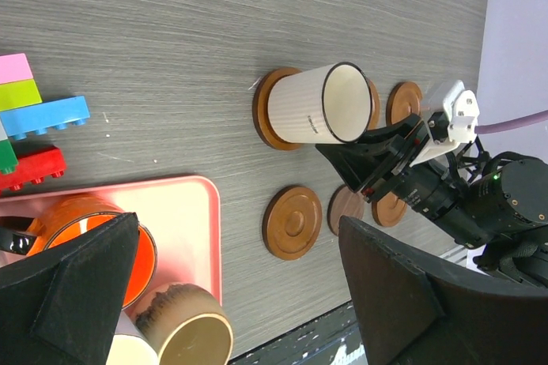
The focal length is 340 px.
What is the fingertip distance to the brown coaster at [292, 216]? Measure in m. Use a full sentence.

From the end effector fingertips to the brown coaster at [292, 216] it is 0.356 m.

Tell me the along-axis distance from the gripper's tips to the orange cup. Measure in m. Use a full sentence.

Ignoring sideways offset, the orange cup is ahead of the fingertips along the tool axis by 0.039 m.

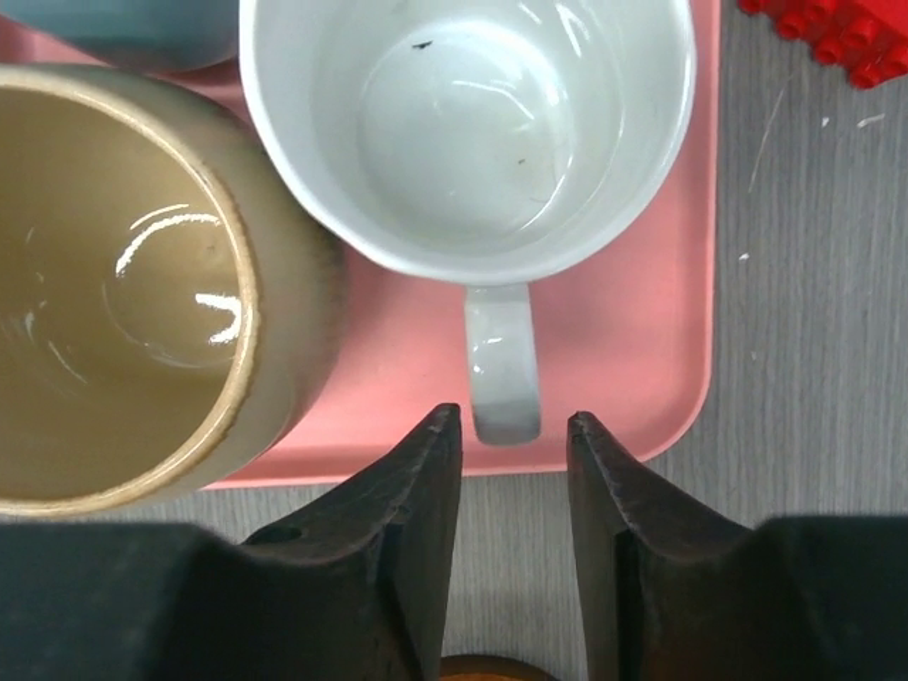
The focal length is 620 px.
What is the fingertip distance to the pink tray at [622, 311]? Measure in m. Use a full sentence.

From the end effector fingertips to the pink tray it is 0.083 m.

Tell me the along-axis distance from the gripper's tips to the tan mug at [136, 268]. Measure in m. Use a full sentence.

Ignoring sideways offset, the tan mug at [136, 268] is ahead of the fingertips along the tool axis by 0.045 m.

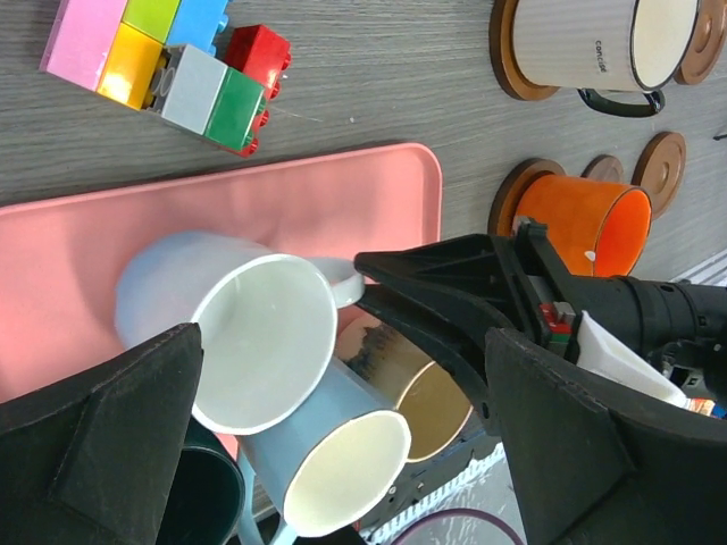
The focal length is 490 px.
What is the fingertip distance to the brown coaster at [532, 169]? Measure in m. Use a full sentence.

From the end effector fingertips to the brown coaster at [532, 169] it is 0.352 m.

Tell me the along-axis distance from the gripper's tips to the orange cup. Measure in m. Use a full sentence.

Ignoring sideways offset, the orange cup is ahead of the fingertips along the tool axis by 0.201 m.

